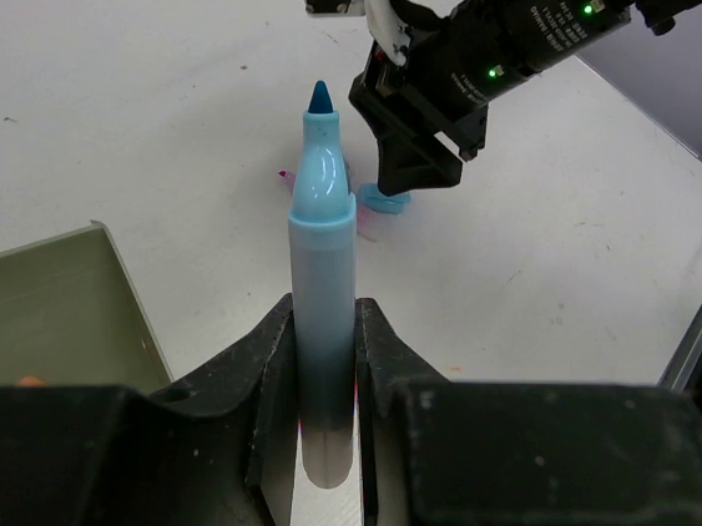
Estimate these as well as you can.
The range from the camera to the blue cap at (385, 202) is 432 millimeters.
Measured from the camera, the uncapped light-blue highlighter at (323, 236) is 101 millimeters away.
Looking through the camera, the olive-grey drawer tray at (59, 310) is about 279 millimeters away.
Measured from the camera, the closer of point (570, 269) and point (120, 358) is point (120, 358).
